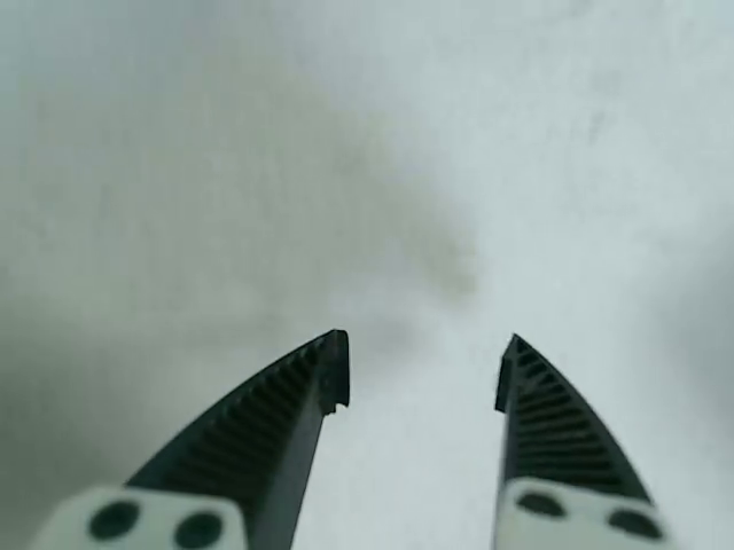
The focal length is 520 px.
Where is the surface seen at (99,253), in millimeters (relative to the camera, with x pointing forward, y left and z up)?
(132, 71, 5)

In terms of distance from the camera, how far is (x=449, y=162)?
0.143 m

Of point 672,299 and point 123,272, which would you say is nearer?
point 123,272

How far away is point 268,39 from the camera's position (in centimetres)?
13.3

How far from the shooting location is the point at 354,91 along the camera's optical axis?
138 millimetres

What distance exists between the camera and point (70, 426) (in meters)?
0.134

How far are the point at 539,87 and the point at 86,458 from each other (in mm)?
158

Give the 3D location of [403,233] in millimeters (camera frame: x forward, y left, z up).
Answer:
(143, -7, 12)

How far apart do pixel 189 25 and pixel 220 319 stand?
7.5 centimetres

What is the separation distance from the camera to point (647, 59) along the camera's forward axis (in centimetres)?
14.9

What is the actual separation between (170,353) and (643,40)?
6.21 inches

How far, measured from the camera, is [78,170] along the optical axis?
0.424ft

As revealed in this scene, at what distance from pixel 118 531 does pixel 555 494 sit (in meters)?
0.063

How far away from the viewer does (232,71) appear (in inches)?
5.21

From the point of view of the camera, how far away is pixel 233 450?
90 mm

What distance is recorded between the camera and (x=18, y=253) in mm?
129

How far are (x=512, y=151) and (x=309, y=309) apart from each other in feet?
0.236

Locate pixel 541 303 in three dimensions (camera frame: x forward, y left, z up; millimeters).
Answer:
(151, -48, -8)

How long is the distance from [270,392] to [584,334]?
0.096 meters
